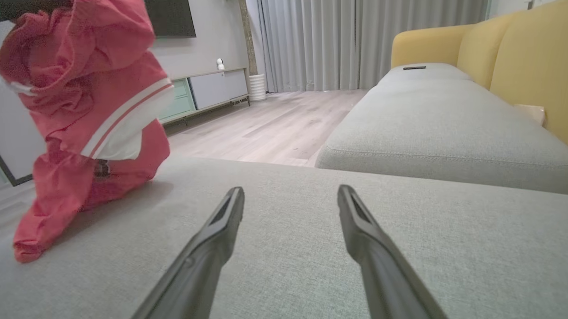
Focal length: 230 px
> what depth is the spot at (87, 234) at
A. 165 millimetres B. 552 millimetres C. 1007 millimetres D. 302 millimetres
D. 302 millimetres
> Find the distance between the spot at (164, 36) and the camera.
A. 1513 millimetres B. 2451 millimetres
B. 2451 millimetres
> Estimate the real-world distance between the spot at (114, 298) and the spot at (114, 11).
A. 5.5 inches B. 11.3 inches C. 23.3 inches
B. 11.3 inches
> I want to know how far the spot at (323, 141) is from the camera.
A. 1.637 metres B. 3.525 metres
A. 1.637 metres
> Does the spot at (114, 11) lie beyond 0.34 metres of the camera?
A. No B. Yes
A. No
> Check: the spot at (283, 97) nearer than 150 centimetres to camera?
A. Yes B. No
B. No
